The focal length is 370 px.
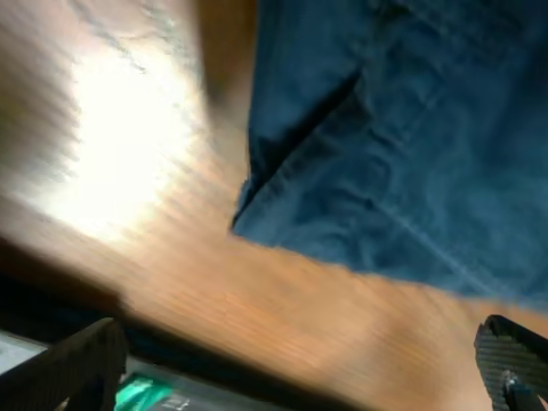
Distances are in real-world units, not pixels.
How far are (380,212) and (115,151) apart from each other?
10.5 cm

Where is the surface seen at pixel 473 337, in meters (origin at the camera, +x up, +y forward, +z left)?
(-0.087, 0.234, -0.132)

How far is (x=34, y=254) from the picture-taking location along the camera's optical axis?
163 mm

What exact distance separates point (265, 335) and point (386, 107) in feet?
0.482

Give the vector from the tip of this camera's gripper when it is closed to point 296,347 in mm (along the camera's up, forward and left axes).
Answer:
(-53, 131, -8)

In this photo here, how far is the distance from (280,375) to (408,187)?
0.165m

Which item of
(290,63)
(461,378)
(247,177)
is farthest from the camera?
(461,378)

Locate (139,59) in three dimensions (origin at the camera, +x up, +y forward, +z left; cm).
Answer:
(4.3, 11.3, 4.0)

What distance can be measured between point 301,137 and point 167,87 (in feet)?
0.155

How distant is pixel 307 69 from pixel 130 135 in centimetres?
6.3

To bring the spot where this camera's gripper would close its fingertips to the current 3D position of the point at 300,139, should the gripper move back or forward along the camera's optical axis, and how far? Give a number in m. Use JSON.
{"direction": "forward", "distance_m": 0.038}

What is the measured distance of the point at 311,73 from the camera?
4.71 inches

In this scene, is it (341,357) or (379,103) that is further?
(341,357)

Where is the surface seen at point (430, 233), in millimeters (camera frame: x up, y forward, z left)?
(-13, 163, -71)

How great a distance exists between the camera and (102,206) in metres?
0.148

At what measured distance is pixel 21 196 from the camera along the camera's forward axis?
5.64 inches

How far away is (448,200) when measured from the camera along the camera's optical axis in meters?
0.153

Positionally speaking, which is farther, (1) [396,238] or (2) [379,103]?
(1) [396,238]

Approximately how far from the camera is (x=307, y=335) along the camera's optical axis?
218 millimetres

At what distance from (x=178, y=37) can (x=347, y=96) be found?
0.184ft

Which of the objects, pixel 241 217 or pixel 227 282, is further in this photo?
pixel 227 282

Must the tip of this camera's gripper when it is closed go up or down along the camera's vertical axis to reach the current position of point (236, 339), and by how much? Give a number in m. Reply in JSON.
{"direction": "down", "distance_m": 0.044}

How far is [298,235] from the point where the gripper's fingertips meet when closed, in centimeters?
6.9

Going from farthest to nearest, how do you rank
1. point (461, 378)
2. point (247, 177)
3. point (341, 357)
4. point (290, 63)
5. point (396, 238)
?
point (461, 378), point (341, 357), point (396, 238), point (247, 177), point (290, 63)

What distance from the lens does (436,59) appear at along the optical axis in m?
0.118

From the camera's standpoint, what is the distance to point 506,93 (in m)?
0.126

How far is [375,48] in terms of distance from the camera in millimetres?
115
